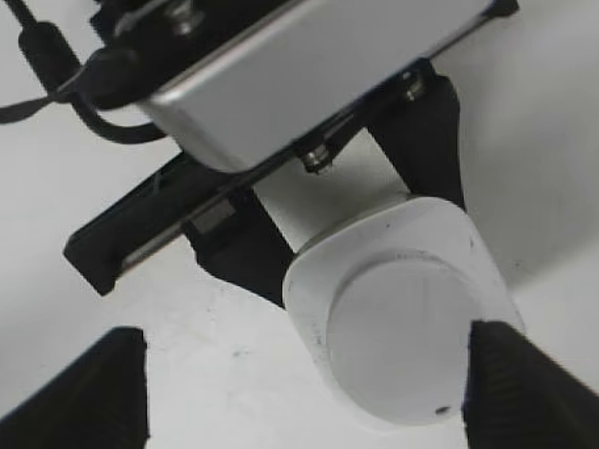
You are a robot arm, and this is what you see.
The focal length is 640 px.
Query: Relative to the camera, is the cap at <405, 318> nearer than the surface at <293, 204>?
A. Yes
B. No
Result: A. Yes
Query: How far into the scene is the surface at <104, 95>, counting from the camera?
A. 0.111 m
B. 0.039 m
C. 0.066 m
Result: A. 0.111 m
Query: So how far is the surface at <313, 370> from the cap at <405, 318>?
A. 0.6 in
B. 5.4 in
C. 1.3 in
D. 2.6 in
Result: B. 5.4 in
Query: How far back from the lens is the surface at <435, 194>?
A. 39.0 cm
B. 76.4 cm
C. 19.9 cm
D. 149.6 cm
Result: C. 19.9 cm
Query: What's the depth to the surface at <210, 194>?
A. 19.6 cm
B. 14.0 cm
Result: A. 19.6 cm
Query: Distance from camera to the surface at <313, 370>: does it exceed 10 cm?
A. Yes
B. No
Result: A. Yes
